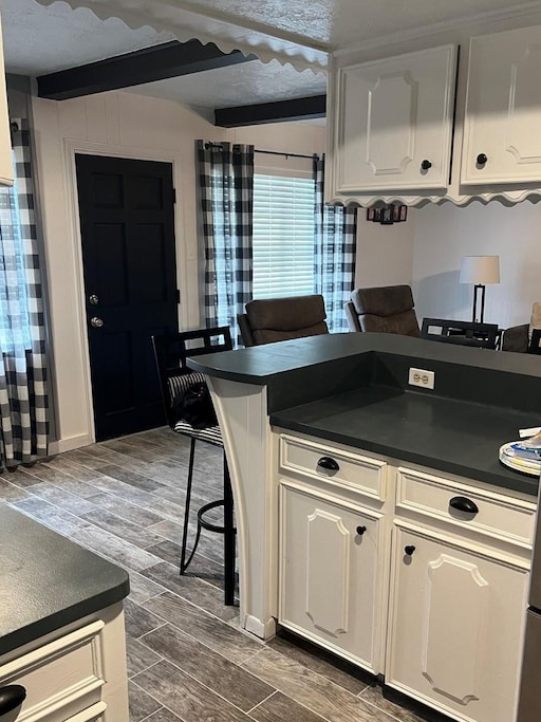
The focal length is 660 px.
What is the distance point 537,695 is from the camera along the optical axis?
1.51 metres

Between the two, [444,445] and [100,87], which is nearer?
[444,445]

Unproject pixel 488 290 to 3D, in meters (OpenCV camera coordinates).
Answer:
(2.23, -0.72, 6.74)

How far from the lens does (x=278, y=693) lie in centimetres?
221

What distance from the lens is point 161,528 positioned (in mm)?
3497

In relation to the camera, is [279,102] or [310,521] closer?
[310,521]

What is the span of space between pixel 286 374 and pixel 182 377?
37.1 inches

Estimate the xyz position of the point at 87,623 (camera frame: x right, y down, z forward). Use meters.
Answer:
(-0.35, 0.49, 1.23)

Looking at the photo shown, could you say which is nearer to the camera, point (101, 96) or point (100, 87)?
point (100, 87)

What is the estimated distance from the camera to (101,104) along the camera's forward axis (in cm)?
469

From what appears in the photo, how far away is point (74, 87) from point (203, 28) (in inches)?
78.3

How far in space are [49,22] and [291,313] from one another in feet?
7.15

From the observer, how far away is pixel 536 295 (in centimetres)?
637

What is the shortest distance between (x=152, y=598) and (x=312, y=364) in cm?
125

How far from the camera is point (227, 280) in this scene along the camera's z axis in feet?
18.2

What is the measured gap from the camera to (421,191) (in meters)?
2.42

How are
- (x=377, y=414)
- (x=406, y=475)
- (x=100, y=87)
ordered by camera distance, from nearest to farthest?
(x=406, y=475) < (x=377, y=414) < (x=100, y=87)

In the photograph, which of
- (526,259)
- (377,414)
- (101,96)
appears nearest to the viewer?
(377,414)

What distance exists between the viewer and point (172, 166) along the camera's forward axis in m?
5.12

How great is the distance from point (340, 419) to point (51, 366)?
2927 mm

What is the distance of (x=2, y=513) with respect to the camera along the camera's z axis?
1558 millimetres

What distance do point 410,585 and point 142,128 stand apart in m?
3.98

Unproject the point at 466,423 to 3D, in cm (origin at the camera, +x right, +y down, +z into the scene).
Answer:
(67, 22, 225)
